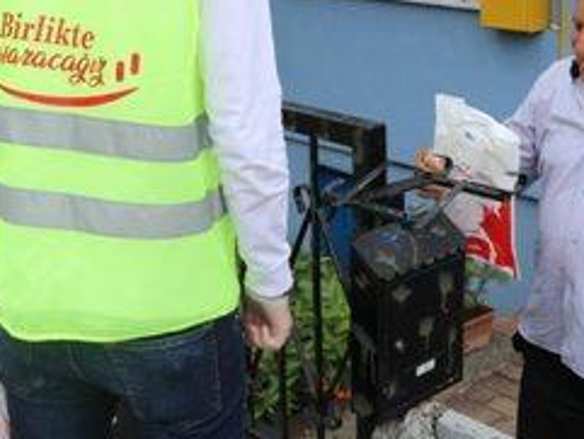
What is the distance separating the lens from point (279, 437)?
3.01 metres

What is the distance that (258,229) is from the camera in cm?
201

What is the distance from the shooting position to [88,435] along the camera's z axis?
2242 mm

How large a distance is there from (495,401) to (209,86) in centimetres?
288

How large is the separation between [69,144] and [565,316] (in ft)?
4.37

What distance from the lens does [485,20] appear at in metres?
5.46

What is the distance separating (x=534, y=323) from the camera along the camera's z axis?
112 inches

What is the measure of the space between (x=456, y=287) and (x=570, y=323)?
40 cm

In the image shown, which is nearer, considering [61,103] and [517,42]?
[61,103]

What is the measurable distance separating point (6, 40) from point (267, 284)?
2.05 ft

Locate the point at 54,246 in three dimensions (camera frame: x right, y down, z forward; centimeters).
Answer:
(-40, 4, 201)

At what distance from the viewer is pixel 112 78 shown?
6.16 ft

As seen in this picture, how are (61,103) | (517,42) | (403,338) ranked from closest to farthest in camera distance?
1. (61,103)
2. (403,338)
3. (517,42)

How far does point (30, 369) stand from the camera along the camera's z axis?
7.10ft

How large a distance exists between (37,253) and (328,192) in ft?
2.77

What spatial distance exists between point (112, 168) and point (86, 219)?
107 mm

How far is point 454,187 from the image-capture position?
261cm

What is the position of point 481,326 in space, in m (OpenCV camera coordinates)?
(0.77, 0.43, 4.61)

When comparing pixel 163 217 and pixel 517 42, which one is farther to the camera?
pixel 517 42

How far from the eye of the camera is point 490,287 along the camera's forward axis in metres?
5.86

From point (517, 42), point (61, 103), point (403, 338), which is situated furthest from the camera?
point (517, 42)

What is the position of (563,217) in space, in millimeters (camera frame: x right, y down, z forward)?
(639, -5, 2650)

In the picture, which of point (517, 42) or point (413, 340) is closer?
point (413, 340)
